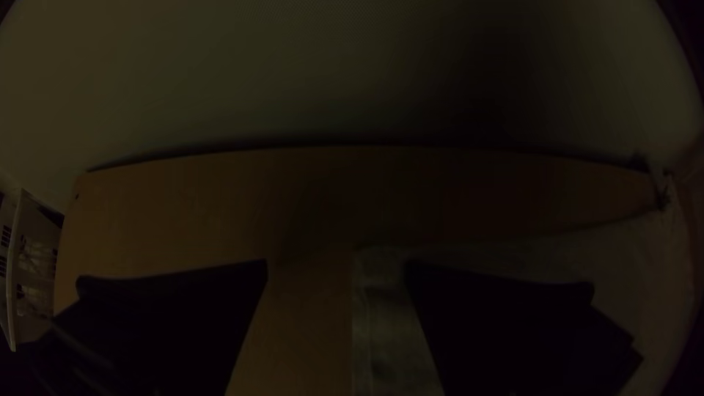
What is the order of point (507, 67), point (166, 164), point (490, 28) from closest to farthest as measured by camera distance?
point (490, 28)
point (507, 67)
point (166, 164)

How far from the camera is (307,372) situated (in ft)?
0.35

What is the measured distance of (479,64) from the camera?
0.11 m

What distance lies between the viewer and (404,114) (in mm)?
148

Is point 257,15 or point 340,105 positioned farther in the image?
point 340,105

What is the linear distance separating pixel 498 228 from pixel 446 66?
0.10m

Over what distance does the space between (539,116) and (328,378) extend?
0.22 metres

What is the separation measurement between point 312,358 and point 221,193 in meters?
0.11

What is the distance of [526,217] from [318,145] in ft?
0.48

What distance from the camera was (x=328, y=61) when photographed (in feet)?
0.37

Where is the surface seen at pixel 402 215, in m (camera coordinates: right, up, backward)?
(0.036, -0.008, -0.135)

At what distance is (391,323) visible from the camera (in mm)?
113

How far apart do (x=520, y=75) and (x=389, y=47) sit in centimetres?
8.4

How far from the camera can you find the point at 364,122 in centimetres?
15.6

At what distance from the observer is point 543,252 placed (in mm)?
116

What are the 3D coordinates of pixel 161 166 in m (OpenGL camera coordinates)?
(-0.136, 0.027, -0.162)

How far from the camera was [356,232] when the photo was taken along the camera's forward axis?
0.13 m

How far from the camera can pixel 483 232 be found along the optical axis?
126mm

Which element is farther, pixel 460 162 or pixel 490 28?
pixel 460 162

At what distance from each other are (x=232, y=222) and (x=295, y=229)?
0.04 meters

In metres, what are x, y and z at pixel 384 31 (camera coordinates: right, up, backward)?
(0.022, 0.078, -0.096)

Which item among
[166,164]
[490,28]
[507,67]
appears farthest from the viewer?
[166,164]
